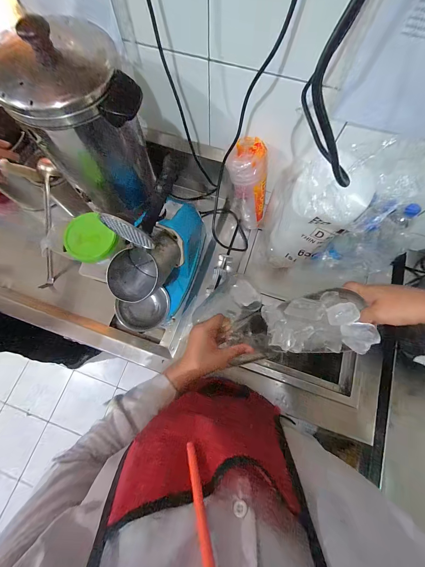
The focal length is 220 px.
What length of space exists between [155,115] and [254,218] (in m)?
0.386

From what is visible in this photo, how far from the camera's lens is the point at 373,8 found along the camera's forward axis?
12.38 inches

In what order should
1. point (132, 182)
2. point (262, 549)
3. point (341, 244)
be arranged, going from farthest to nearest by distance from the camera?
1. point (341, 244)
2. point (132, 182)
3. point (262, 549)

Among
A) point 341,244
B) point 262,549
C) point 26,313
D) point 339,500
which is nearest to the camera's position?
point 262,549

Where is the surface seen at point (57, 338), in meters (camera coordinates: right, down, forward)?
(-0.773, 0.273, 1.101)

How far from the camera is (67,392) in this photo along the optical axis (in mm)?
1359

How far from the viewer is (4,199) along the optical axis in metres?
0.782

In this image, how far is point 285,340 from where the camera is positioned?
1.283ft

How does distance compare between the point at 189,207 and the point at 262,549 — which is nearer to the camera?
the point at 262,549

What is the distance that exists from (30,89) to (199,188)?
0.444 meters

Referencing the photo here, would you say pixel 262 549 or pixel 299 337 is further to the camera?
pixel 299 337

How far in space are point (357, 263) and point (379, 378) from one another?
0.318 meters

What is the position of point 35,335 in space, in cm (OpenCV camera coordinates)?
(-79.4, 23.3, 99.0)

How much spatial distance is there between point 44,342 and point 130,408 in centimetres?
95.2

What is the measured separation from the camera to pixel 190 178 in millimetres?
701

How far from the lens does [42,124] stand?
0.381 metres

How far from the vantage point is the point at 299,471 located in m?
0.221

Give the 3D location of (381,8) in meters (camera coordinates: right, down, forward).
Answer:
(0.238, -0.388, 0.312)

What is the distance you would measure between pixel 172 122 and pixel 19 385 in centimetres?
170.8

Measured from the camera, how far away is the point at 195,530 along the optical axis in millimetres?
168

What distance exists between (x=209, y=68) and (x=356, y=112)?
0.305 m

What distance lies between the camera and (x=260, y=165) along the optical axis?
525 millimetres

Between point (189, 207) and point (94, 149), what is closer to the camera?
point (94, 149)
